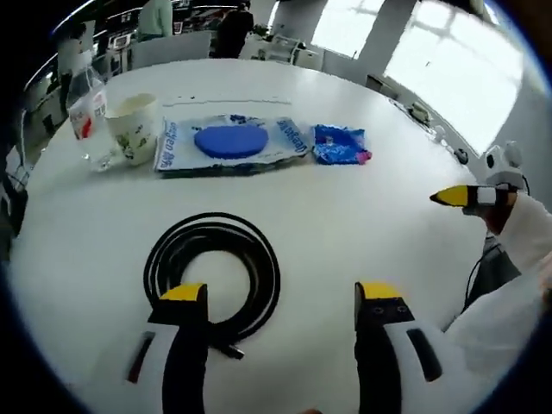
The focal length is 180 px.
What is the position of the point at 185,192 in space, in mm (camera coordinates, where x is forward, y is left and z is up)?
(183, 106, 14)

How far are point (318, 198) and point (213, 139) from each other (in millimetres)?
163

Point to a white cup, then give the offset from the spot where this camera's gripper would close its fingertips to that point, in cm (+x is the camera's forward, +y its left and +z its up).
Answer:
(134, 128), offset (1.8, 16.4, 13.8)

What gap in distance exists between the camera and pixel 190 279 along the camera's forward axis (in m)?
0.133

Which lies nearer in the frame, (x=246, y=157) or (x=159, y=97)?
(x=246, y=157)

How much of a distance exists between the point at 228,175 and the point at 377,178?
0.805 feet

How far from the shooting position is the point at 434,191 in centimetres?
33.9

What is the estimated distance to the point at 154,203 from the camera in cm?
16.5

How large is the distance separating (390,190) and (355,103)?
471 mm

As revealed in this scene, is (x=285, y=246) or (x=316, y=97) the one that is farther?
(x=316, y=97)

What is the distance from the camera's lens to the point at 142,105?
15.7cm

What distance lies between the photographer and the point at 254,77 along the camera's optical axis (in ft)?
1.587

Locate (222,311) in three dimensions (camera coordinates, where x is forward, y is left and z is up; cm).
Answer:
(12.5, 4.7, -8.7)

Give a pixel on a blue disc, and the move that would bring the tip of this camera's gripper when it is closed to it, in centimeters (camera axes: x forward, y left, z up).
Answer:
(230, 141), offset (10.9, 6.7, 13.8)

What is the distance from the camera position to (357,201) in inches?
9.38

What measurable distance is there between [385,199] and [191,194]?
0.898 ft

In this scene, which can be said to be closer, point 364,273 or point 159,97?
point 364,273

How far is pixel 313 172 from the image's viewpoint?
25.1 cm

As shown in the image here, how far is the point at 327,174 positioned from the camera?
0.256 meters
